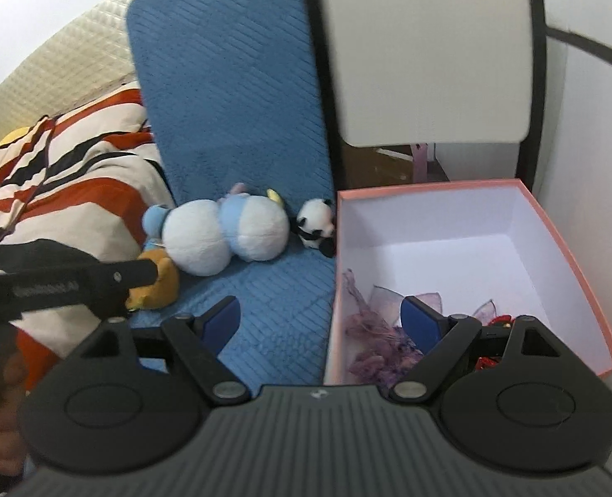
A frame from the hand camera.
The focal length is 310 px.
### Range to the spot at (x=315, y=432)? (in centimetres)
Estimated at 4.9 centimetres.

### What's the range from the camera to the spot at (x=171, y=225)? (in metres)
Roughly 0.467 metres.

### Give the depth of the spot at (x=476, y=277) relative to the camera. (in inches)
I'd estimate 17.0 inches.

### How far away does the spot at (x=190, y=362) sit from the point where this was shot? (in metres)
It's roughly 0.069 metres from the lens.

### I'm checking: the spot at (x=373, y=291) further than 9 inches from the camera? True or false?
True.

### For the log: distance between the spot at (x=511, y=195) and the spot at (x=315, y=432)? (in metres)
About 0.486 metres, straight-line.

